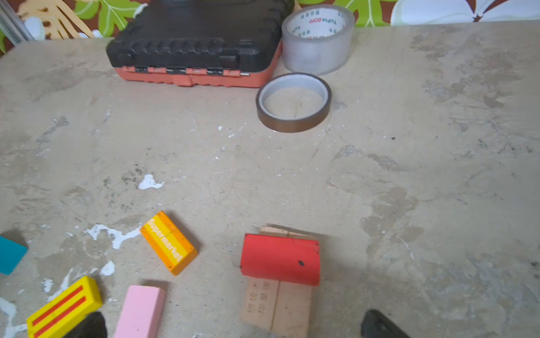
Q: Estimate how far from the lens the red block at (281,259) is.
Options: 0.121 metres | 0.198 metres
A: 0.198 metres
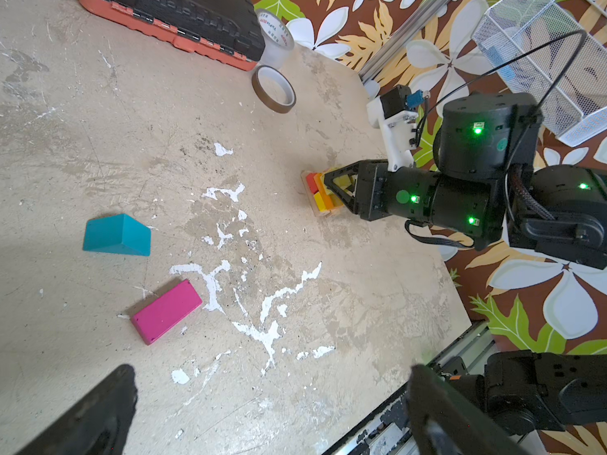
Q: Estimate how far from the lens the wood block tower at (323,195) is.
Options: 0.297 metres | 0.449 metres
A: 0.449 metres
